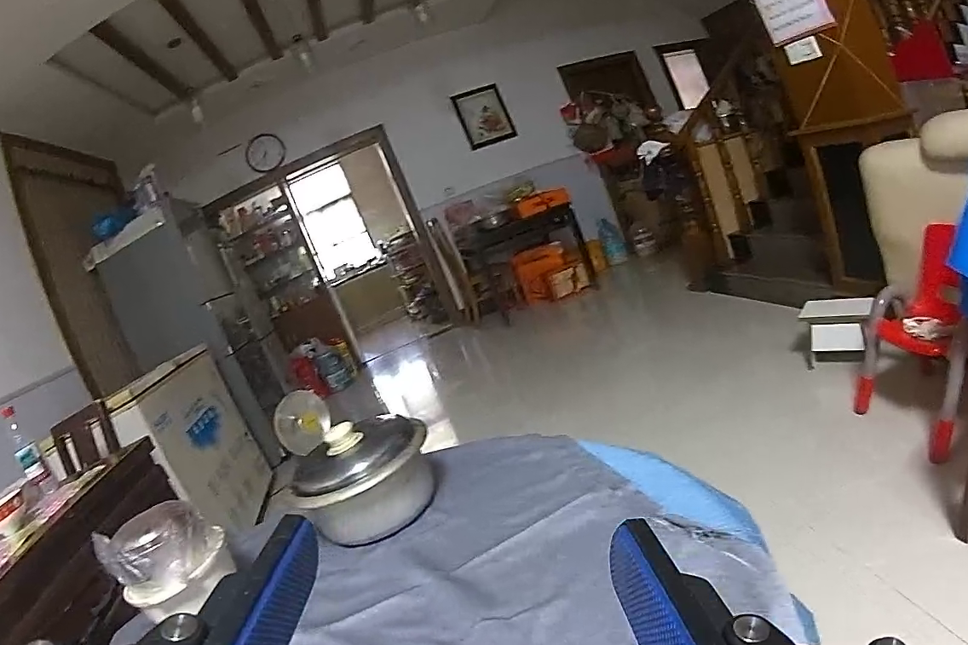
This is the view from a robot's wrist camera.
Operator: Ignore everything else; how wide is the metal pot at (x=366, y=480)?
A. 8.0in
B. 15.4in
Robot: A.
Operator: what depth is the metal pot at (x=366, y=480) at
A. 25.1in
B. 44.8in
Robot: A.
